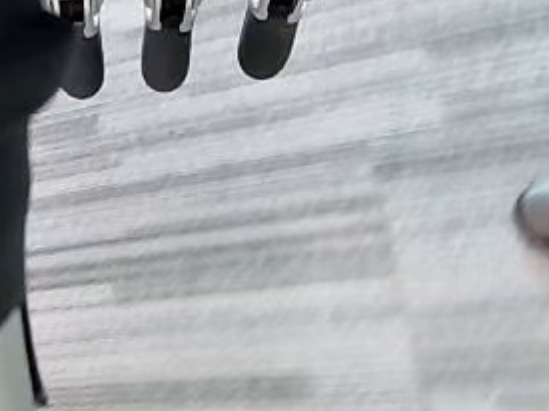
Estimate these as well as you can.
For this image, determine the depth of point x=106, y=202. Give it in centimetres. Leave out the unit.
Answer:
57.1
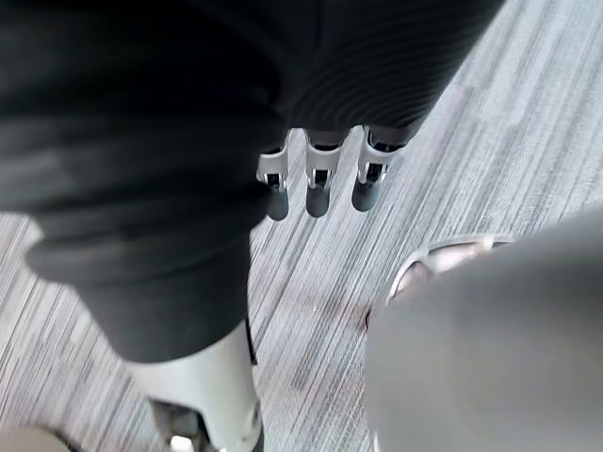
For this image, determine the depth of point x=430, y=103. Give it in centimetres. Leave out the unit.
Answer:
8.4
